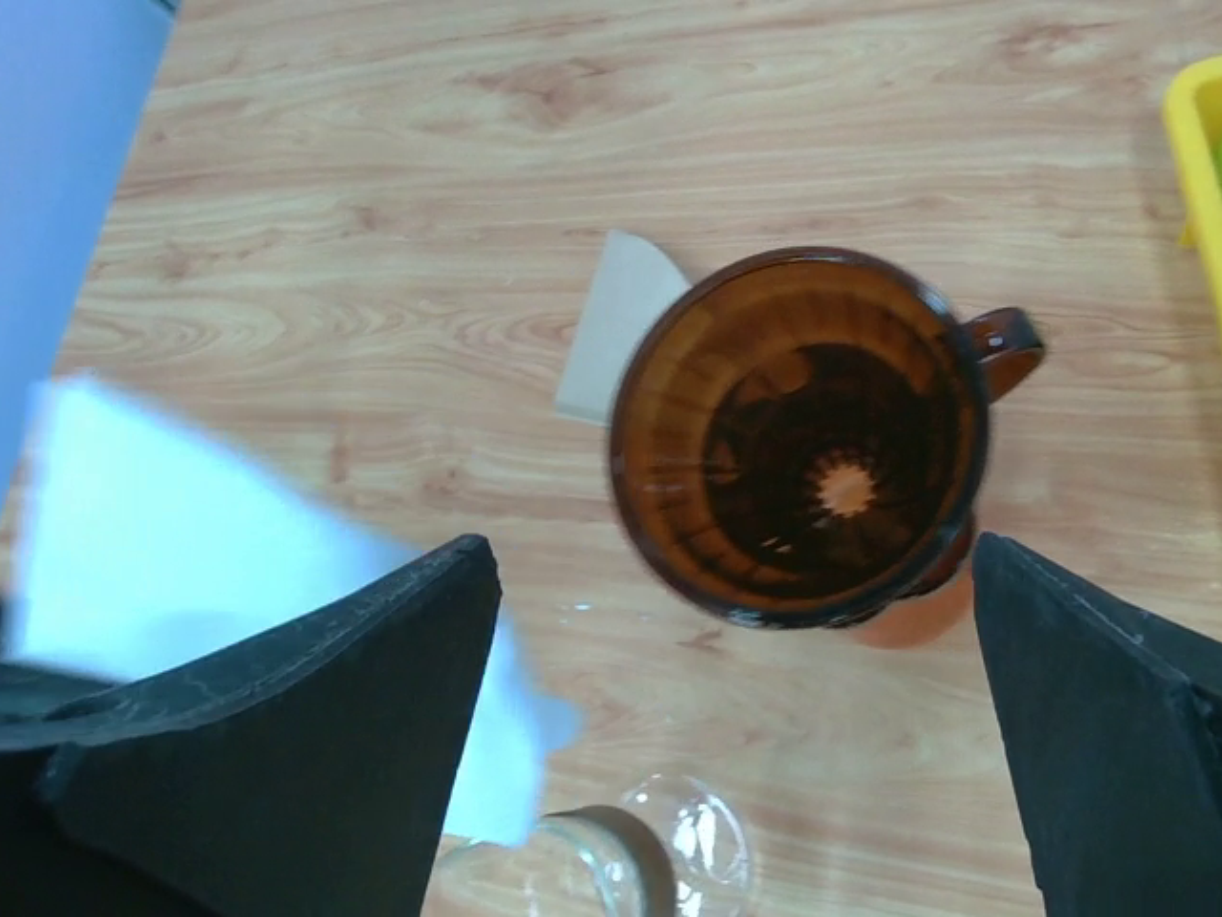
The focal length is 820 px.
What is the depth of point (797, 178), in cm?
48.2
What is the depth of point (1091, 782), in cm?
9.7
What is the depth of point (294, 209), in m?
0.615
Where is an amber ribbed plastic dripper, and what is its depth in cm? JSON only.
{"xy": [800, 430], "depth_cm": 27.8}
